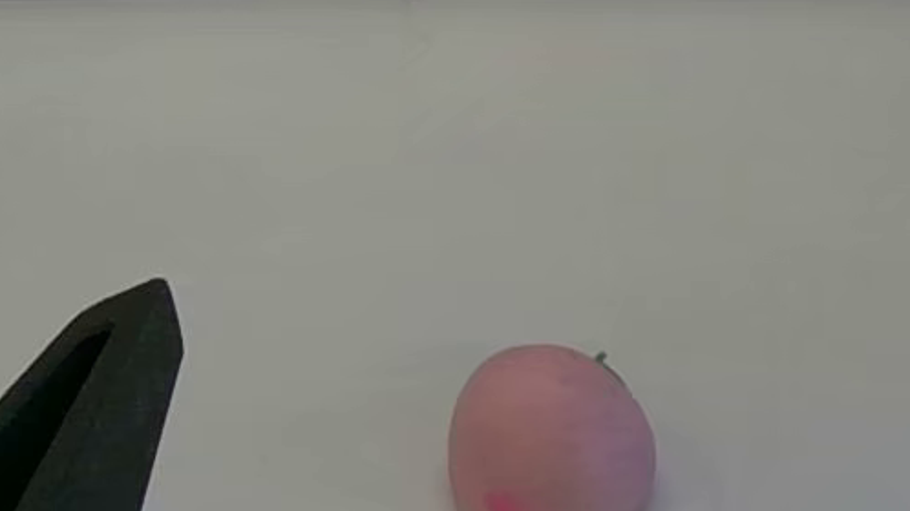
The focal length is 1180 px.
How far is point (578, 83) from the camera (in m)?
0.60
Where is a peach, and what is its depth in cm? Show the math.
Position in the image: (550, 446)
Edge pixels: (448, 450), (655, 450)
Size in the image = 655 - 448 = 207 px
True size ≈ 6.1 cm
Depth = focal length * true size / size in the image = 1180 * 6.1 / 207 = 34.8 cm
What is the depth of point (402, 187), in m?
0.53
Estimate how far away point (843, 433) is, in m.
0.39
